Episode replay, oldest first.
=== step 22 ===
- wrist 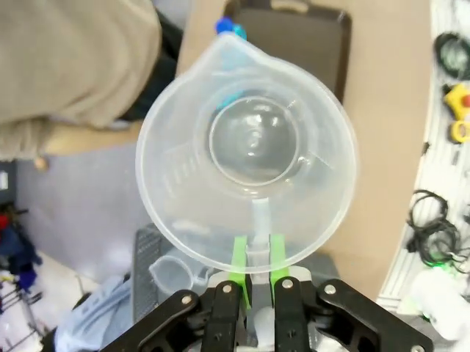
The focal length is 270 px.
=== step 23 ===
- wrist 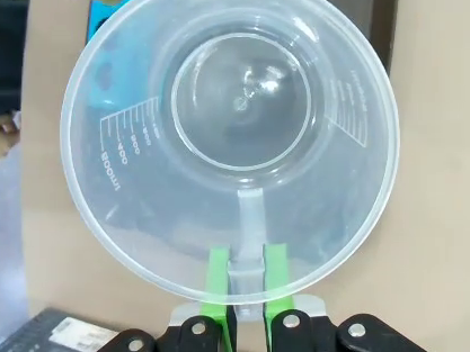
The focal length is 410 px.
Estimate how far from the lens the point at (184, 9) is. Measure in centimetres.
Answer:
11.6 cm
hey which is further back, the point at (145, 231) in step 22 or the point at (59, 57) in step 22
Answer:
the point at (145, 231) in step 22
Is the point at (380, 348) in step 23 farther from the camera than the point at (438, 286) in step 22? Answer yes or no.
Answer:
no
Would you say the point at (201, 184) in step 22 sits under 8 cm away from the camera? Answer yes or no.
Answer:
no
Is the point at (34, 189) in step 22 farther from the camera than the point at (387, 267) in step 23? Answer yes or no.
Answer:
yes
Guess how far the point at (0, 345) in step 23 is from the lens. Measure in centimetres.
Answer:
38.3 cm
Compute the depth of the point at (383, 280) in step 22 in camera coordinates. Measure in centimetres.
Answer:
56.4 cm
